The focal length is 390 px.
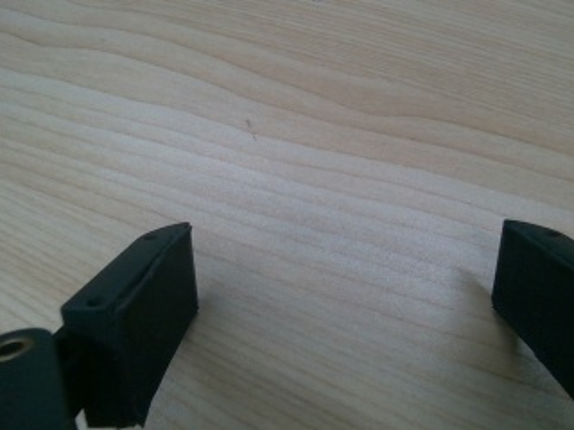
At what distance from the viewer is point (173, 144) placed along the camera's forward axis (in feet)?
0.428

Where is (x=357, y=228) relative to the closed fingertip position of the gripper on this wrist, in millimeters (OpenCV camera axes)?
(5, -5, 1)

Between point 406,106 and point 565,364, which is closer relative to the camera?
point 565,364

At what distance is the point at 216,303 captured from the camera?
10.3cm

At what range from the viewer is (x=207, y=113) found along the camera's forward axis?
0.137 m

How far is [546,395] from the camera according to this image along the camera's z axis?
8.8 cm

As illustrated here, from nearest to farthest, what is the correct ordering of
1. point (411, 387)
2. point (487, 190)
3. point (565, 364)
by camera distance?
point (565, 364), point (411, 387), point (487, 190)

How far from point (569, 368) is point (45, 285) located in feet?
0.404

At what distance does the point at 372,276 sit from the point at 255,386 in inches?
1.60

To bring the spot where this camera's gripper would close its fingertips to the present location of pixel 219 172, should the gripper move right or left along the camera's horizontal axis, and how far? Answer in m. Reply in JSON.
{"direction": "left", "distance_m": 0.037}

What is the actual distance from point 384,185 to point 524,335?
5.7cm

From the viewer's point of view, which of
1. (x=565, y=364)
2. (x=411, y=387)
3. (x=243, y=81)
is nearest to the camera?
(x=565, y=364)

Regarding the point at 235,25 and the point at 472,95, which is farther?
the point at 235,25

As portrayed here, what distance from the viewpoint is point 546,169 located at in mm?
120

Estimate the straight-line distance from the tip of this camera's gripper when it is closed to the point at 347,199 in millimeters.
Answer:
14

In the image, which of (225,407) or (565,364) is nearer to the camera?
(565,364)

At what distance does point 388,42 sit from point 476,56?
3.4 cm

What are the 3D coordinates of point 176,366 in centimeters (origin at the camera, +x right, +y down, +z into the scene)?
(-2.7, 3.7, 9.6)

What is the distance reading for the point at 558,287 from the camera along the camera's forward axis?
0.223 feet

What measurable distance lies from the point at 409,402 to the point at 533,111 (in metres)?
0.108

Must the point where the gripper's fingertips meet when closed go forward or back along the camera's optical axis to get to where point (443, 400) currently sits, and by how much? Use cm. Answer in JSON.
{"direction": "back", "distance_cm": 2.3}

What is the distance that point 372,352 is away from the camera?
0.095 metres

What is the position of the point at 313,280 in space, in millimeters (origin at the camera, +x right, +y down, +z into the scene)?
(7, 18, 105)

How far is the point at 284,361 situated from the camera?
9.5cm

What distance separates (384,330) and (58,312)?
85 mm

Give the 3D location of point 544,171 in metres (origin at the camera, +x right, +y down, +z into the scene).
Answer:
(0.083, -0.014, 0.119)

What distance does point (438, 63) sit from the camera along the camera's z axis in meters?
0.145
